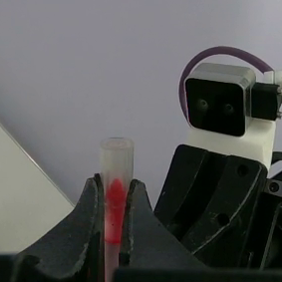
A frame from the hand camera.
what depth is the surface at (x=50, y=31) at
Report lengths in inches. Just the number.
31.8
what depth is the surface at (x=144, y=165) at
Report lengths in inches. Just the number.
33.1
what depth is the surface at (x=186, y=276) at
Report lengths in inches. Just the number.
1.4
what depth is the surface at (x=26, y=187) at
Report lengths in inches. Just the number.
29.0
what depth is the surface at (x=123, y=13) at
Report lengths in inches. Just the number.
30.6
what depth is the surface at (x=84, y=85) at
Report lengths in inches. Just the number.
32.3
